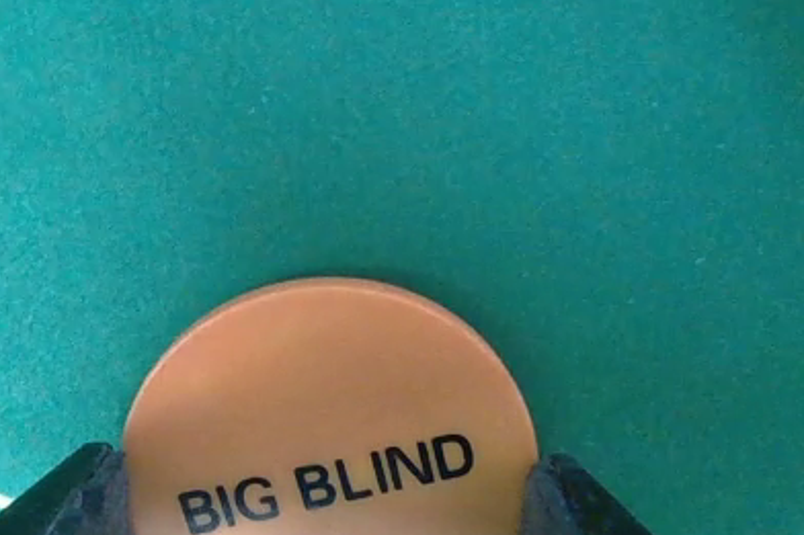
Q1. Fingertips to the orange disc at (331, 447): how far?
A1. About 6 mm.

